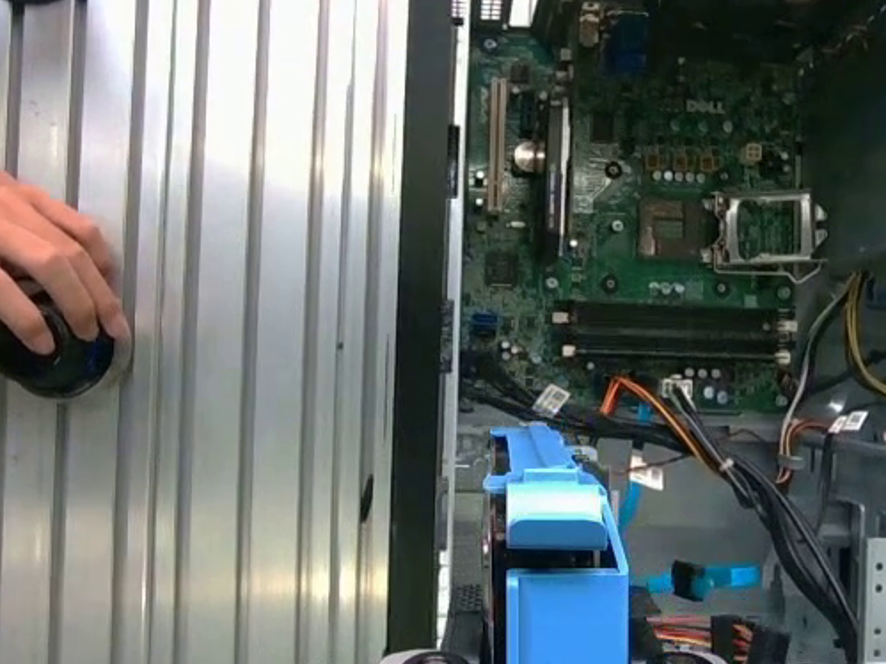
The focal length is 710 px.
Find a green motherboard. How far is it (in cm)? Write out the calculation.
Pixel: (659, 144)
Opposite edges: (624, 371), (637, 73)
Size in the image = √((637 − 624)² + (371 − 73)²) = 298 px
Actual size ≈ 19.7 cm
Depth = focal length × actual size / size in the image = 710 × 19.7 / 298 = 46.9 cm
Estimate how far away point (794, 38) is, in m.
0.394
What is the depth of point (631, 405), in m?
0.428
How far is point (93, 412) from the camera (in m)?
0.457
